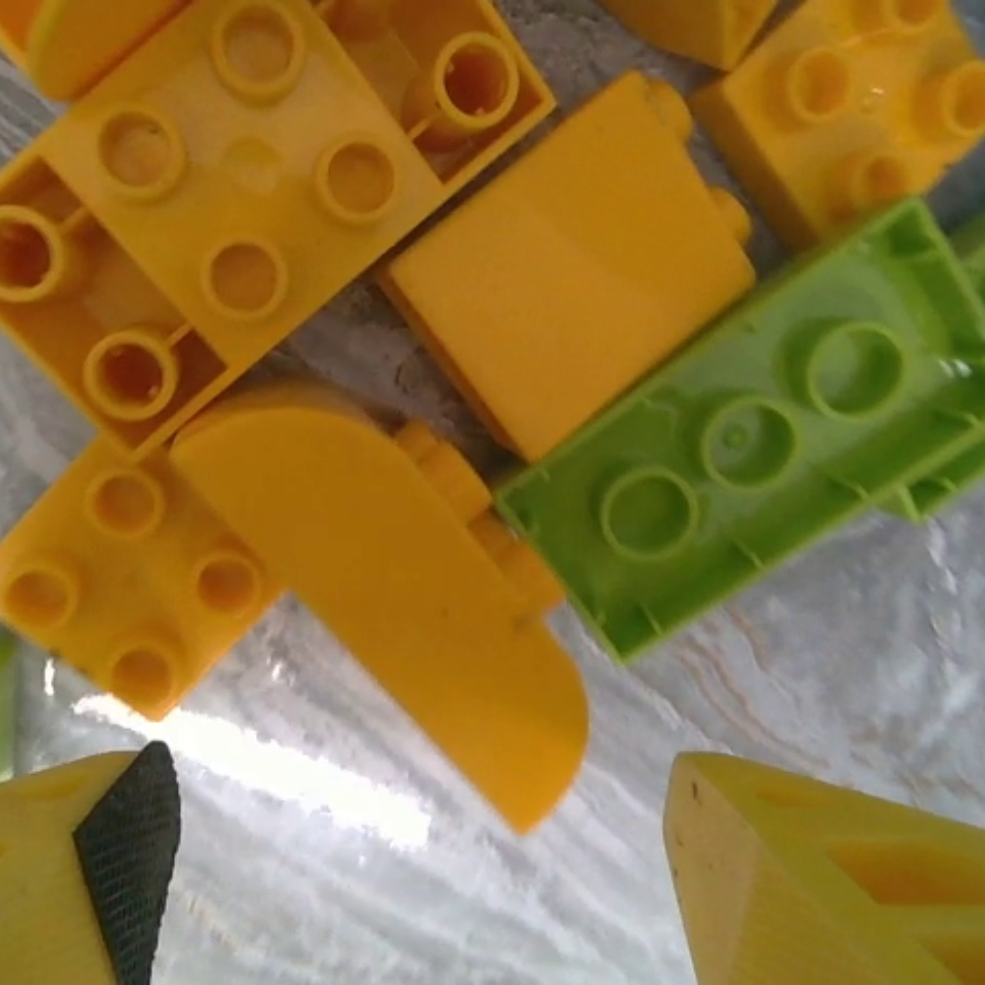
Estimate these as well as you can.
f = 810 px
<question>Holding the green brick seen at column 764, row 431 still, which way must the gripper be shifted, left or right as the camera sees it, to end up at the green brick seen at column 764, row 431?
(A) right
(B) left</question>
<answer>(A)</answer>
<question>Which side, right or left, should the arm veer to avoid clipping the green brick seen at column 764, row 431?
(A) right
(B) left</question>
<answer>(B)</answer>
